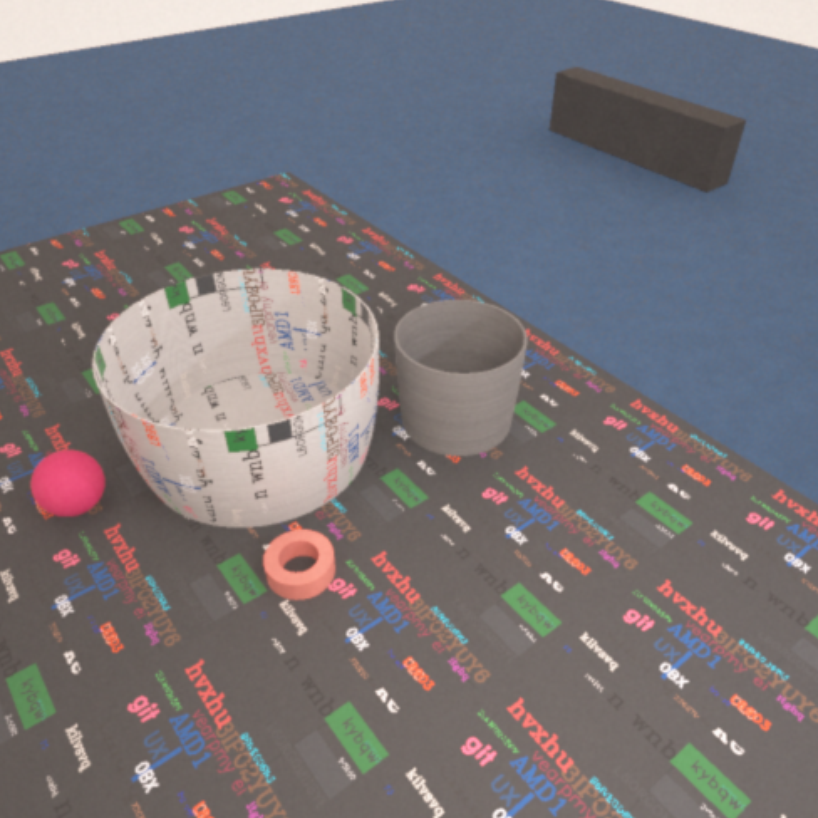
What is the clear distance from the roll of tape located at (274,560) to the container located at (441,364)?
Approx. 148 mm.
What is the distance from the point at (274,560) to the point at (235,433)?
Approx. 110 mm.
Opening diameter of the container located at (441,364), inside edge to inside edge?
Approx. 116 mm.
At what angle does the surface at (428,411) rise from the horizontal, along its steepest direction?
Approx. 86 deg.
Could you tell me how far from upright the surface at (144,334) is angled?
Approx. 2 deg.
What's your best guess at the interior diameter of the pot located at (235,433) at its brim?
Approx. 235 mm.
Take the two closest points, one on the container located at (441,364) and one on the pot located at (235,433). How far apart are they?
Approx. 17 mm.
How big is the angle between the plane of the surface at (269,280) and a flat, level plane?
Approx. 90 deg.
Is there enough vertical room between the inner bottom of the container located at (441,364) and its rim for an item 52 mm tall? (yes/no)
Yes.
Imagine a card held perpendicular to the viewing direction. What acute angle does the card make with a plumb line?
Approx. 40 deg.
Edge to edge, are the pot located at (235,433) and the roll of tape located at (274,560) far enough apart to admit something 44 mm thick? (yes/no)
No.
